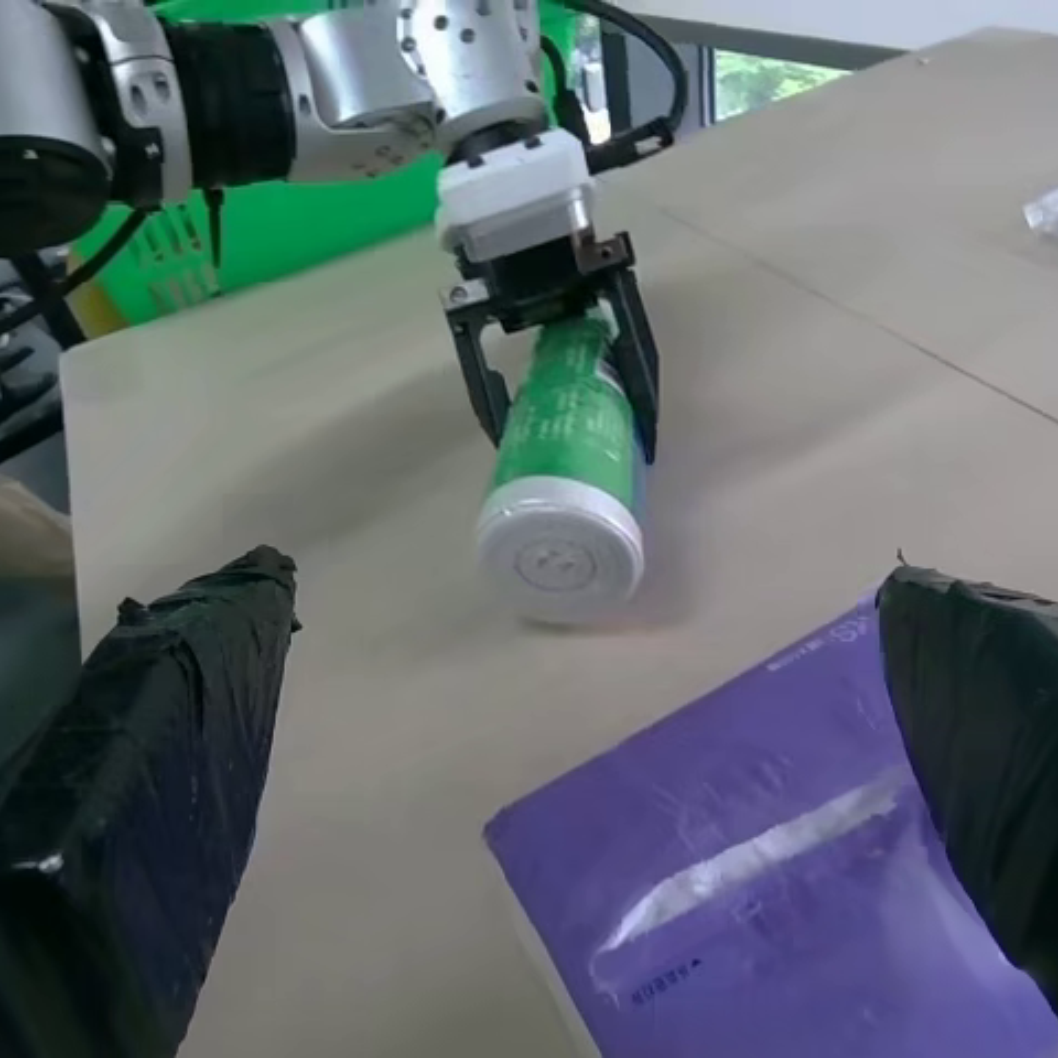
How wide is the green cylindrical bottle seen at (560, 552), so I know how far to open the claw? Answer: 2.0 in.
